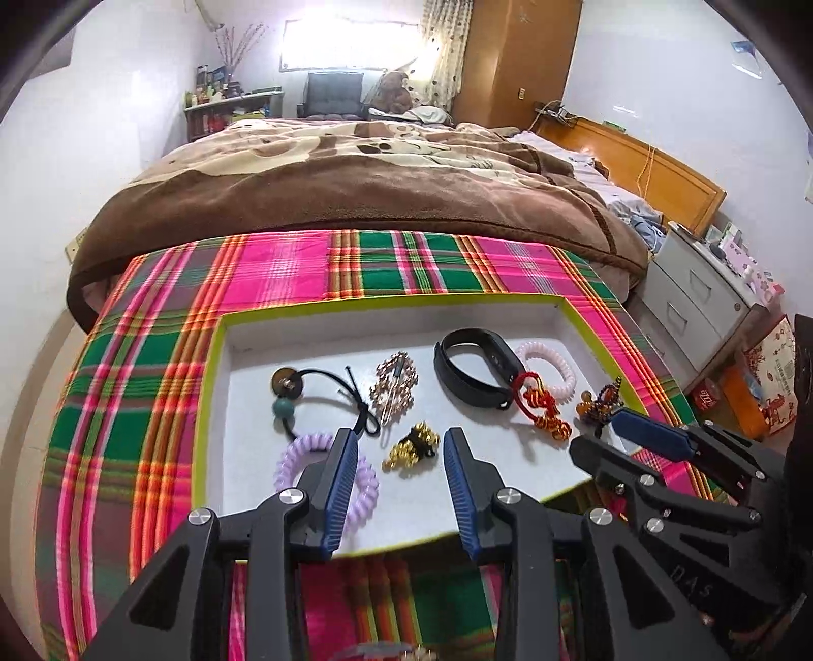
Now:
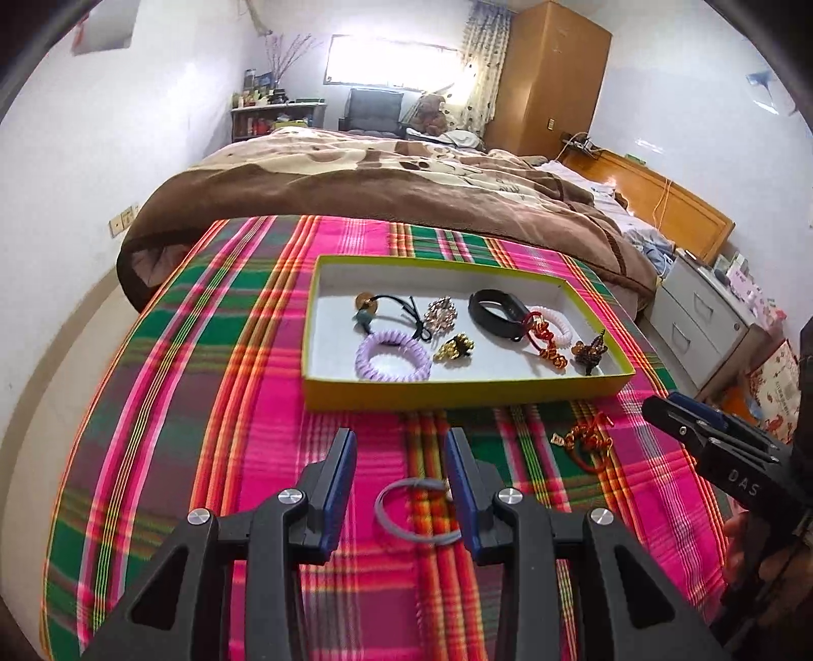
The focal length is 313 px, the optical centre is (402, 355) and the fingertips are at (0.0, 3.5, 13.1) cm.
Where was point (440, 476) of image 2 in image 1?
[397, 637]
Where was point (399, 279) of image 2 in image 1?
[337, 329]
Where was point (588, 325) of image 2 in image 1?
[595, 359]
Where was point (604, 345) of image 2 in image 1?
[620, 401]
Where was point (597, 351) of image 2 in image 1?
[613, 411]
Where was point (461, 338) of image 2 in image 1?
[420, 433]
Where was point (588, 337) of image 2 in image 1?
[596, 378]
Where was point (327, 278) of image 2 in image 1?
[240, 342]
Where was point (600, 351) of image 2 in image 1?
[616, 410]
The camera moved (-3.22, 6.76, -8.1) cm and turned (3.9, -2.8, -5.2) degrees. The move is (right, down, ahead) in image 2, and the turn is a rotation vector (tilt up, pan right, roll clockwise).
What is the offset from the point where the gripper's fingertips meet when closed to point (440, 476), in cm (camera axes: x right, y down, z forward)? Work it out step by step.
Match in image 1: (397, 637)
Lens distortion: too large to triangulate
Depth by eye ≈ 17.7 cm
Right of the camera ≈ 2.3 cm
Down from the camera ≈ 7.2 cm
From the fingertips = (right, down, depth) - fingertips = (2.3, 7.2, 17.7) - (0.0, 3.5, 13.1) = (2.3, 3.7, 4.6) cm
Is that point where the fingertips would close? no
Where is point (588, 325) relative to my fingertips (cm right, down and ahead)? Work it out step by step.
Match in image 1: (595, 359)
Lens distortion: too large to triangulate
Depth by eye ≈ 29.2 cm
Right of the camera ≈ 19.9 cm
Down from the camera ≈ -3.3 cm
From the fingertips = (right, down, depth) - fingertips = (19.9, -3.3, 29.2) - (0.0, 3.5, 13.1) = (19.9, -6.8, 16.1) cm
Is that point where the fingertips would close? no
